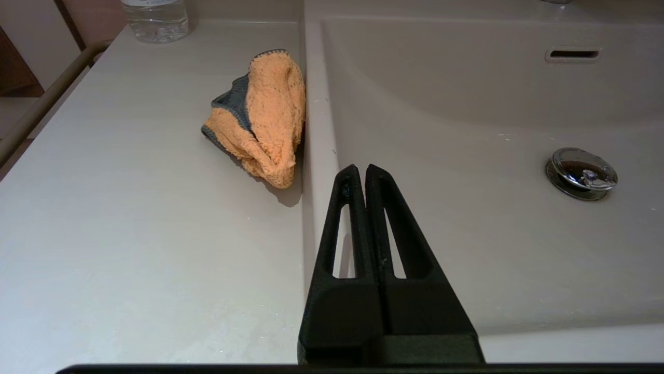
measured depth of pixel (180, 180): 26.1 centimeters.
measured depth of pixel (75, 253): 21.4 centimeters.
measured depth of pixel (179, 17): 41.1 centimeters.
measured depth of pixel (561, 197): 29.3 centimeters.
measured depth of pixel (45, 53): 48.7 centimeters.
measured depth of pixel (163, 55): 38.9 centimeters.
